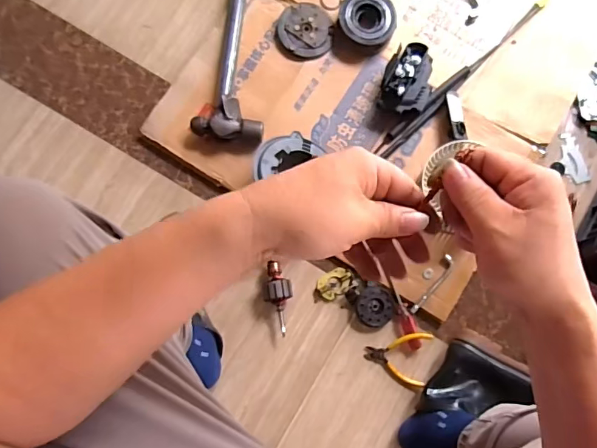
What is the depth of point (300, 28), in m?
0.84
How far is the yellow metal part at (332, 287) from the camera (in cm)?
80.1
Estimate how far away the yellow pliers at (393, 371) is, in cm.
78.9
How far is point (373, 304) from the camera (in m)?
0.80
